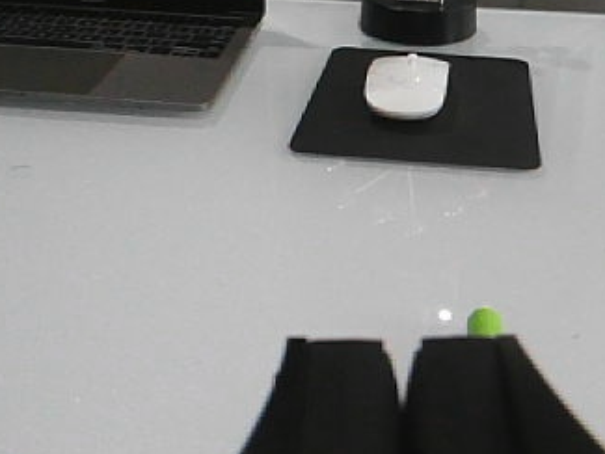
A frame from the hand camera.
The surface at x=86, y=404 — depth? The camera is 389 millimetres from the surface at x=86, y=404.
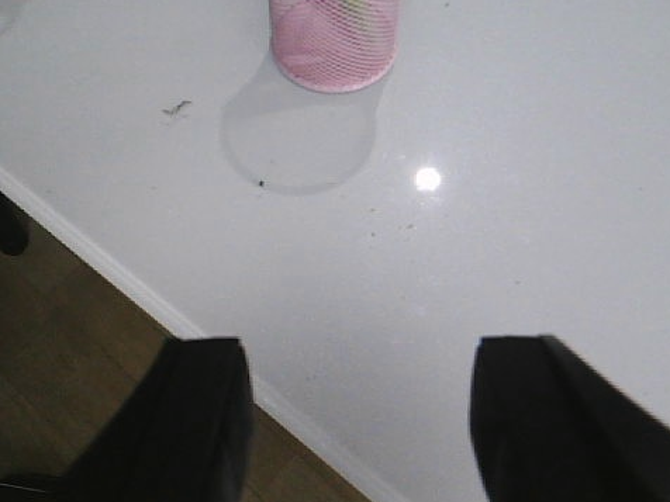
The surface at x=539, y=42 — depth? The camera is 447 millimetres from the surface at x=539, y=42.
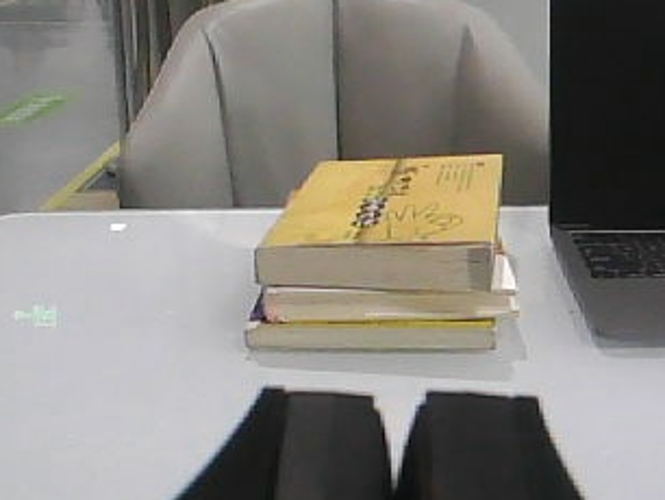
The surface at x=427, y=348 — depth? The camera is 643 millimetres from the surface at x=427, y=348.
